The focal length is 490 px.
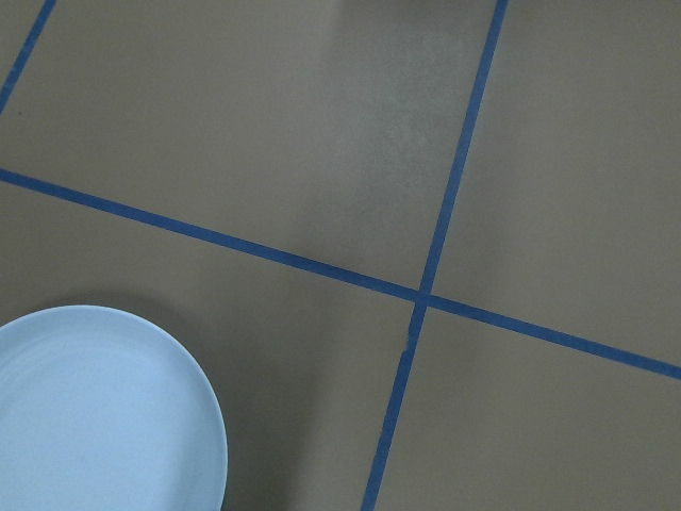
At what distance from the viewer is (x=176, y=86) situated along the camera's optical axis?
44.0 cm

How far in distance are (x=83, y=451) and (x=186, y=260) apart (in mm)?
165

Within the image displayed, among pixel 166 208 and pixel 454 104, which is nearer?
pixel 166 208

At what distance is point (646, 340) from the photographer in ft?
1.334

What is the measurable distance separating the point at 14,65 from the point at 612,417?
59.5 centimetres

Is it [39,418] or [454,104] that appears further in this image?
[454,104]

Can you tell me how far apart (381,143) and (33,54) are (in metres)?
0.325

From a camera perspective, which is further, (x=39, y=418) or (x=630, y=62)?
(x=630, y=62)

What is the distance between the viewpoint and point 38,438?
375 mm

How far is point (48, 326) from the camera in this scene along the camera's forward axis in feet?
1.235

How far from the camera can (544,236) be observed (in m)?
0.422

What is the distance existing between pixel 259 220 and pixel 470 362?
21.1 centimetres

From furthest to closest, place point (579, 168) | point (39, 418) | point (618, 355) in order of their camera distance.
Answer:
1. point (579, 168)
2. point (618, 355)
3. point (39, 418)

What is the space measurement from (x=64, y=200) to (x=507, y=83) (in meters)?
0.403

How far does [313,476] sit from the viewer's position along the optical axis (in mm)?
379

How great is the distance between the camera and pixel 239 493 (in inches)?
14.80

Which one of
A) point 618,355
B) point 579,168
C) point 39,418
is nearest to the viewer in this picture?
point 39,418

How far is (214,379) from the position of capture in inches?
15.42

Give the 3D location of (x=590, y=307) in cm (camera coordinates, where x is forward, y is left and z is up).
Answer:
(41.1, -20.7, -4.4)

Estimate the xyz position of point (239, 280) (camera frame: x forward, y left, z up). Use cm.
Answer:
(40.7, 8.4, -2.2)

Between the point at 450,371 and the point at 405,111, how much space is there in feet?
0.752

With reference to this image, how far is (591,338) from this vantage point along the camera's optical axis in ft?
1.332

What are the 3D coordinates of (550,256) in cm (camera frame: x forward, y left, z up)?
(41.9, -17.8, -0.2)
